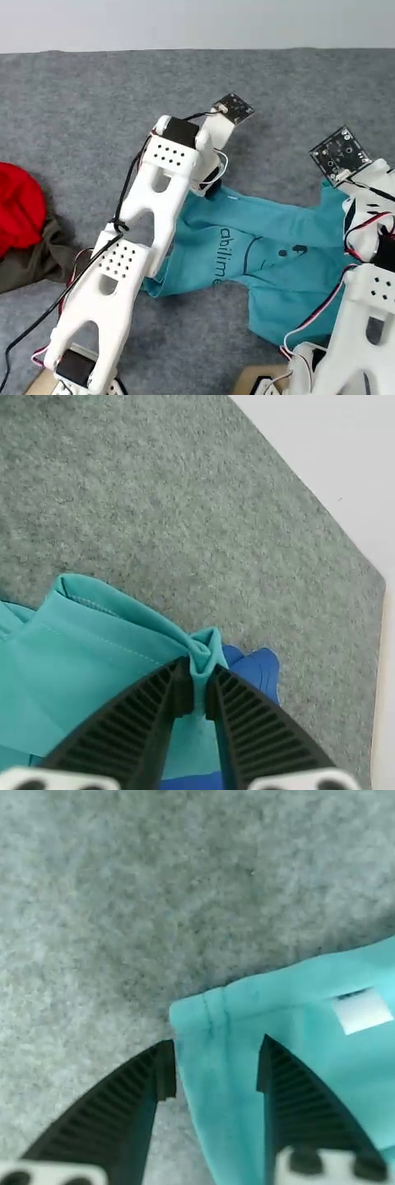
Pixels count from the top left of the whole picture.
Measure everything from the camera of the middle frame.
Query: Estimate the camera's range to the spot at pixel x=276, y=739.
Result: 87 mm
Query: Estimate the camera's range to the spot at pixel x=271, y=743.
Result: 86 mm
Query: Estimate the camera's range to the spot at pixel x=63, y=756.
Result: 82 mm
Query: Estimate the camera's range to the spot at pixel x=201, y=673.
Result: 128 mm
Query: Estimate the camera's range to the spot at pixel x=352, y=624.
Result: 468 mm
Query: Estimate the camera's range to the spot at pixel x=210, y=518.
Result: 331 mm
